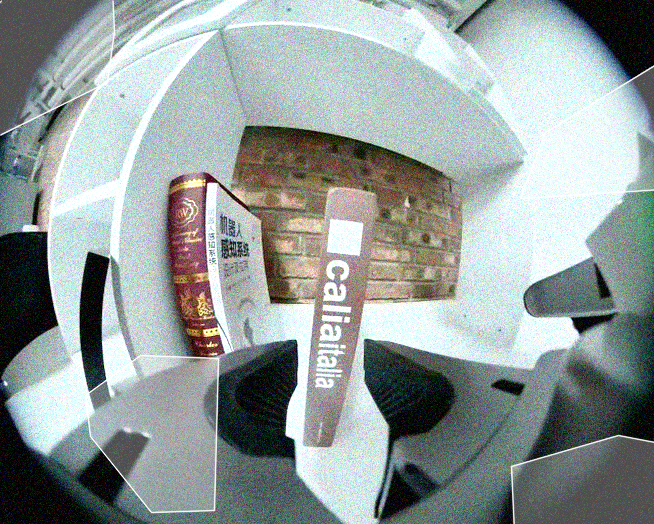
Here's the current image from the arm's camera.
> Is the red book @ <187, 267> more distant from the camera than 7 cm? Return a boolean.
true
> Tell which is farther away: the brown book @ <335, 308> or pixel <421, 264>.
pixel <421, 264>
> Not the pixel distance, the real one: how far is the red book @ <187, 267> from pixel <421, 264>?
about 58.1 cm
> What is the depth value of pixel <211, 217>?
about 11.7 cm
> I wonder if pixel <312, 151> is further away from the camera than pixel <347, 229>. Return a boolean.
true
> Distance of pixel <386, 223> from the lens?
about 44.0 cm
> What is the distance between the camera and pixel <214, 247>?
about 12.1 cm
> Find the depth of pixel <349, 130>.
about 30.2 cm
